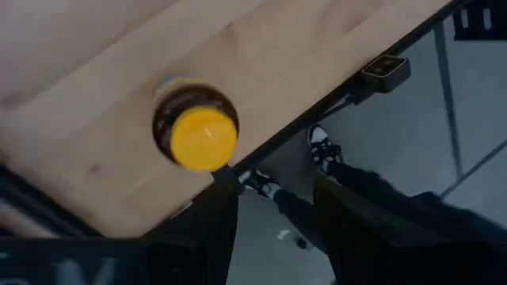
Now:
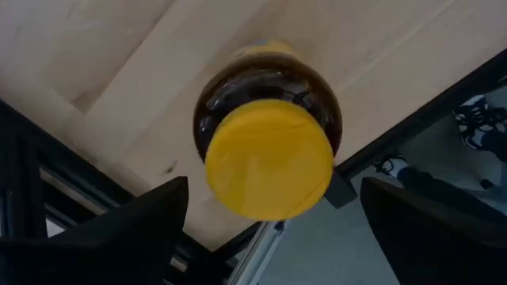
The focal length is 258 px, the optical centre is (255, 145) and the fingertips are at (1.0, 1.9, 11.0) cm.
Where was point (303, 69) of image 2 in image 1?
[219, 94]
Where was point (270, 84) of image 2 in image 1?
[202, 100]
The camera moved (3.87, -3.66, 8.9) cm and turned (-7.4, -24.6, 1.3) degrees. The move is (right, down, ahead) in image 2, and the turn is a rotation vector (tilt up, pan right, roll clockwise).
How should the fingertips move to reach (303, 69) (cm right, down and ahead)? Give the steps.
In image 1: (219, 94)
Lens distortion: small
Without the rotation = (219, 94) rotated by (7.4, 24.6, -1.3) degrees = (331, 55)
Disparity in x = 331 - 303 = 28 px
Pixels from centre = 331 - 255 = 76 px
Depth = (focal length * move right - pixels from centre * move ahead) / disparity = (258 * 3.87 - 76 * 8.9) / 28 = (998.46 - 676.4) / 28 = 322.06 / 28 = 11.5 cm
Right of the camera = (x - centre x) * depth / focal length = (303 - 255) * 11.5 / 258 = 2.1 cm
Down from the camera = (y - centre y) * depth / focal length = (69 - 145) * 11.5 / 258 = -3.4 cm
From the fingertips = (right, down, depth) - fingertips = (2.1, -3.4, 11.5) - (1.0, 1.9, 11.0) = (1.1, -5.3, 0.5) cm
Between the fingers? no
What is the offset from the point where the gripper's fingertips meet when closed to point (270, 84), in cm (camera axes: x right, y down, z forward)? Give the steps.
In image 1: (202, 100)
Lens distortion: small
Without the rotation = (202, 100) rotated by (7.4, 24.6, -1.3) degrees = (313, 64)
Disparity in x = 313 - 270 = 43 px
Pixels from centre = 313 - 255 = 58 px
Depth = (focal length * move right - pixels from centre * move ahead) / disparity = (258 * 3.87 - 58 * 8.9) / 43 = (998.46 - 516.2) / 43 = 482.26 / 43 = 11.2 cm
Right of the camera = (x - centre x) * depth / focal length = (270 - 255) * 11.2 / 258 = 0.7 cm
Down from the camera = (y - centre y) * depth / focal length = (84 - 145) * 11.2 / 258 = -2.6 cm
From the fingertips = (right, down, depth) - fingertips = (0.7, -2.6, 11.2) - (1.0, 1.9, 11.0) = (-0.3, -4.5, 0.2) cm
Between the fingers? no
